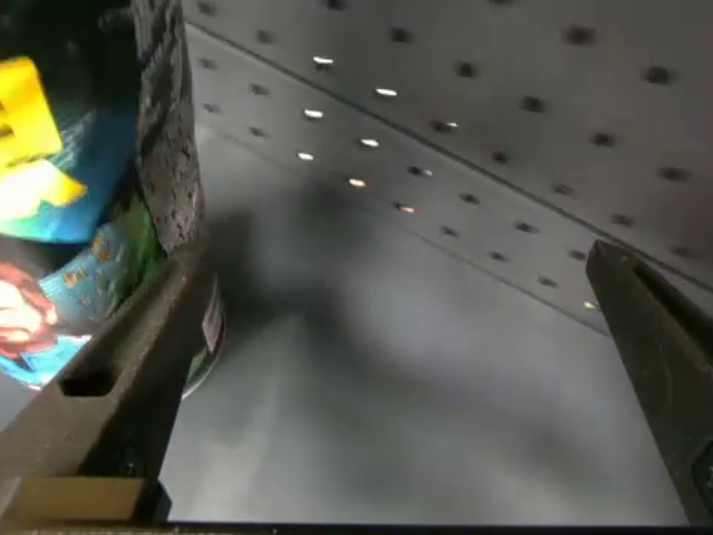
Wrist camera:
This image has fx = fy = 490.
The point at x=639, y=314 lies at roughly 96 millimetres from the camera.
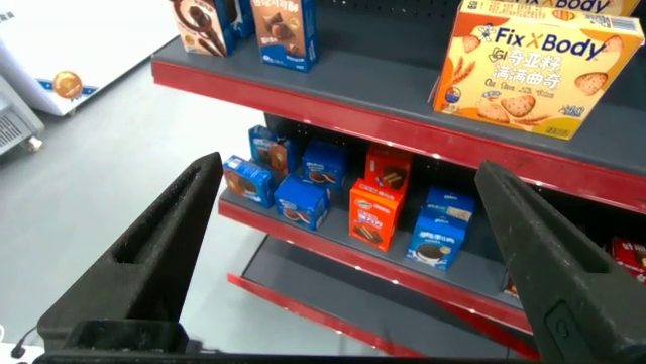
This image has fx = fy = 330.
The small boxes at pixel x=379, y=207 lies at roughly 698 millimetres from the camera.
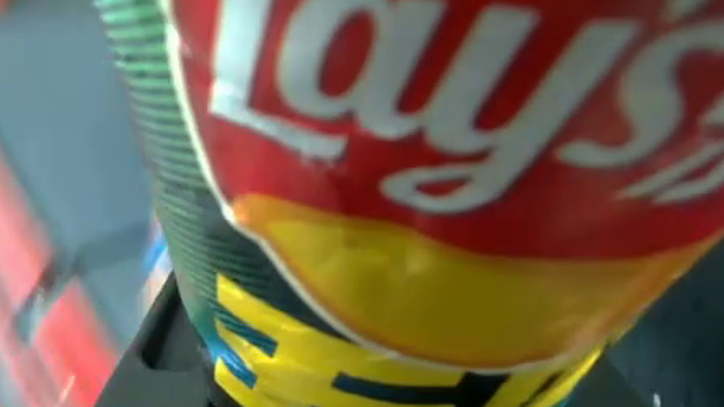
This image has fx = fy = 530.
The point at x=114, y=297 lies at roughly 288 millimetres from the camera.
